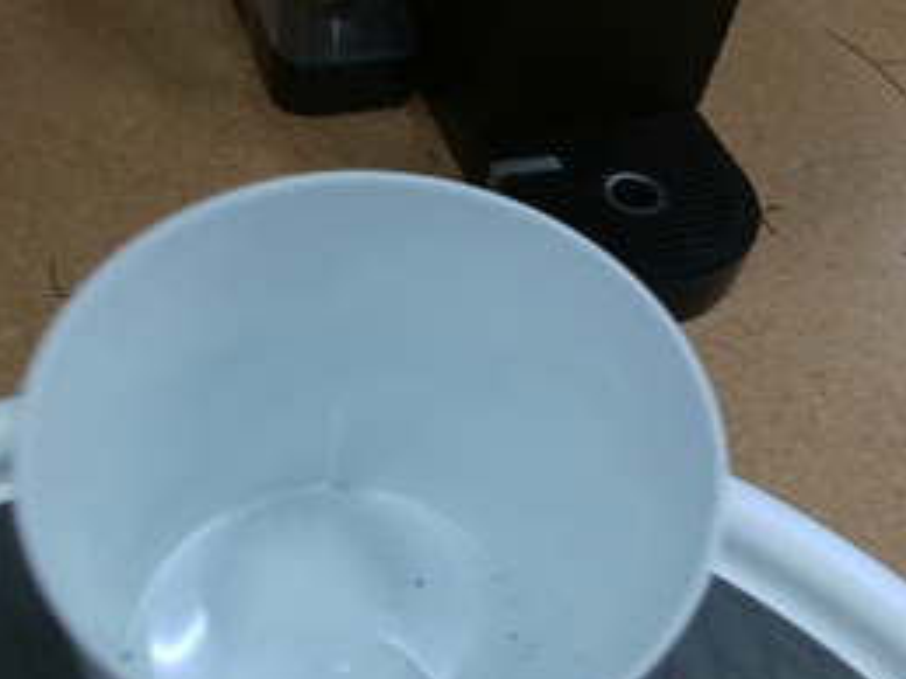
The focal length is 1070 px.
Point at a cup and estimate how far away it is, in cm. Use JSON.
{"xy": [369, 463], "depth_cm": 17.8}
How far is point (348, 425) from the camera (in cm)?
17.1
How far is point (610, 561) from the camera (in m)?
0.144
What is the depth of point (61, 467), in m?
0.118
